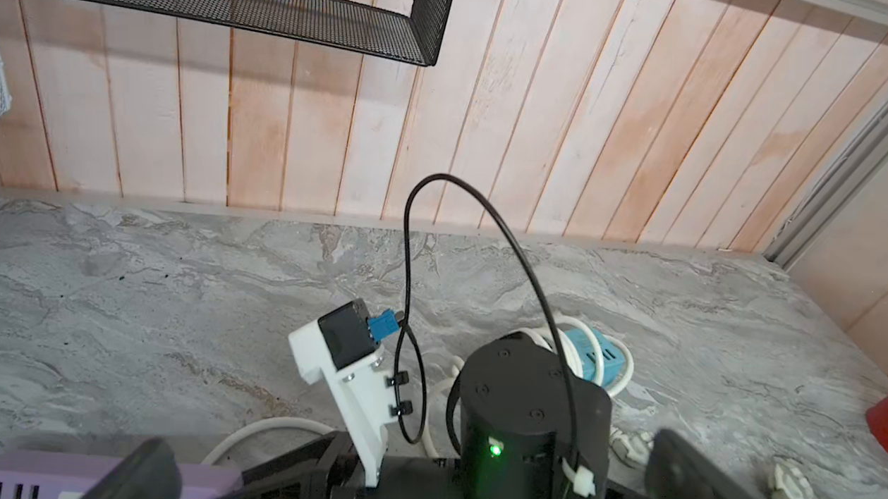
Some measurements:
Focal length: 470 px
Question: Sideways and up-down adjustment to point the claw at the purple power strip? Answer in metres.
Answer: Left: 0.237 m, down: 0.197 m.

Question: Give me the depth of the purple power strip. Answer in metres.
Answer: 0.291 m.

